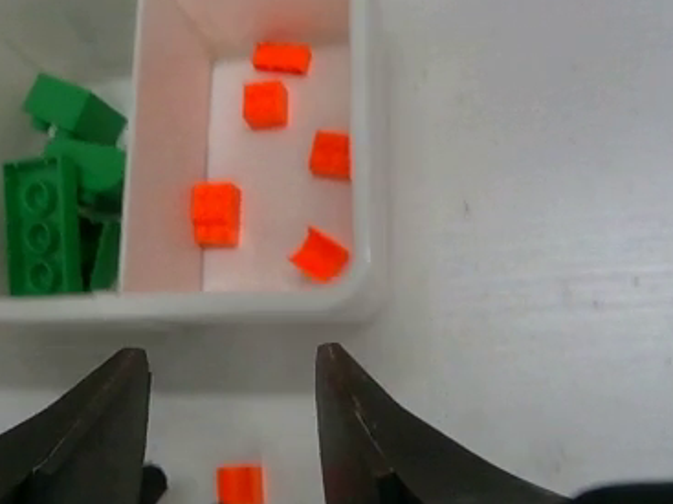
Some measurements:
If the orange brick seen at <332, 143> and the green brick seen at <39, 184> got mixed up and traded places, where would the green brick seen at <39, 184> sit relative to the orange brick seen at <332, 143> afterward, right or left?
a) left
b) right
b
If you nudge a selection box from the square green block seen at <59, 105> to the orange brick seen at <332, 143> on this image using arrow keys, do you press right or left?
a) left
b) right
b
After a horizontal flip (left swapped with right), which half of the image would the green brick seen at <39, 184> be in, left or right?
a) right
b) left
a
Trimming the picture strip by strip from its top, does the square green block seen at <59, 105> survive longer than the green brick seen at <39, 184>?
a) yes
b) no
b
